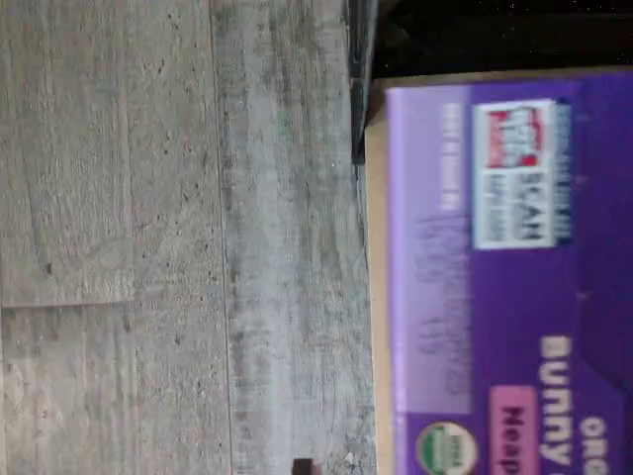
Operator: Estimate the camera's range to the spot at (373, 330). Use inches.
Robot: 12.0 in.
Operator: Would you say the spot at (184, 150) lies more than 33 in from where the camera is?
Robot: No.
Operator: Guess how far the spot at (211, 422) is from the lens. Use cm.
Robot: 37.3 cm.
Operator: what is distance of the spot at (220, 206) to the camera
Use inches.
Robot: 14.8 in.
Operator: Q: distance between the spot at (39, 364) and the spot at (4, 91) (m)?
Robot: 0.174 m.
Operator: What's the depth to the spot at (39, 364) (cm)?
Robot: 37.6 cm.
